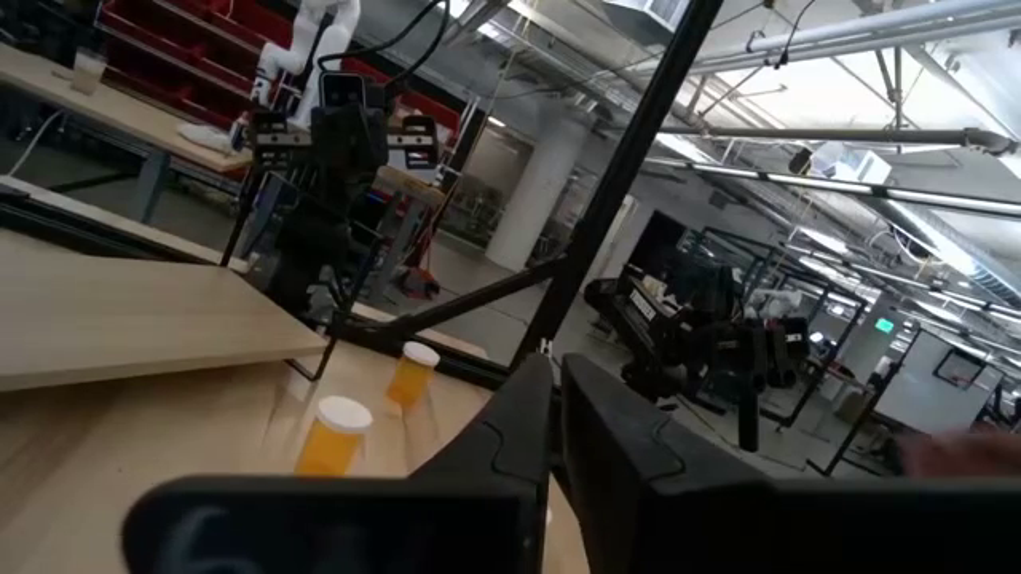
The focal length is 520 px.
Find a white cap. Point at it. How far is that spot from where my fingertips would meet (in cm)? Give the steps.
Where the fingertips would meet: pixel (561, 382), depth ≈ 11.0 cm
White cap: pixel (342, 413), depth ≈ 41.5 cm
Ahead = object depth − fingertip depth = 41.5 − 11.0 = 30.5 cm
Right of the fingertips ≈ -14.8 cm
Down from the fingertips ≈ 7.9 cm
Distance = √(ahead² + right² + down²) = √(30.5² + (-14.8)² + 7.9²) = 34.8 cm
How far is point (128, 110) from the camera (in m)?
1.891
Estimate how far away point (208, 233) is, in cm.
328.6
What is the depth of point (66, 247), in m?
0.600
